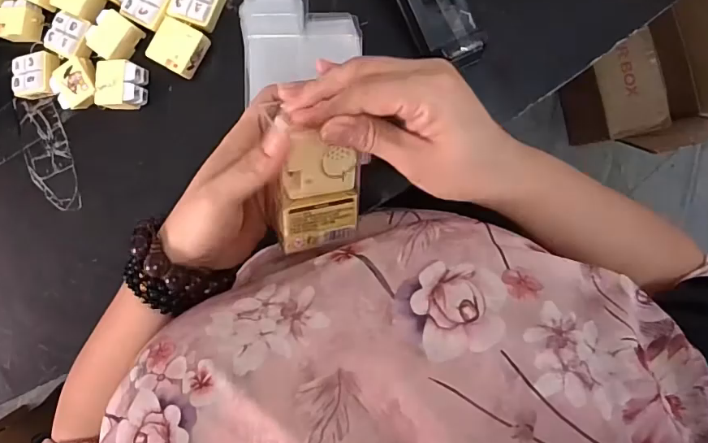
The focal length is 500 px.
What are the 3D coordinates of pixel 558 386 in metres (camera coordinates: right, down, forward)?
(0.093, 0.073, 0.200)

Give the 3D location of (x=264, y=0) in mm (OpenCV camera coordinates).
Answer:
(-73, -190, 395)

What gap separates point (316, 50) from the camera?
1.329 ft

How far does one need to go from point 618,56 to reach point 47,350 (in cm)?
104.5

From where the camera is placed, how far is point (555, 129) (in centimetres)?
109.2

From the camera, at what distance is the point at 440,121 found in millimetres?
254

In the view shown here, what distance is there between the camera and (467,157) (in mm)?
269

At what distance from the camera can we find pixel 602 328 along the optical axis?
0.22m

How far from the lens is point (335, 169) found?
29.8 cm

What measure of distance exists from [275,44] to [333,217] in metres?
0.18

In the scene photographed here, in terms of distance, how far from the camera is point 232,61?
0.46 m

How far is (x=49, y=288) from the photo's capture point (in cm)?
48.0

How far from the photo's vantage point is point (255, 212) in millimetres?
331

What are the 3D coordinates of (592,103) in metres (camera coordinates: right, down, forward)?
(0.495, -0.218, 0.911)
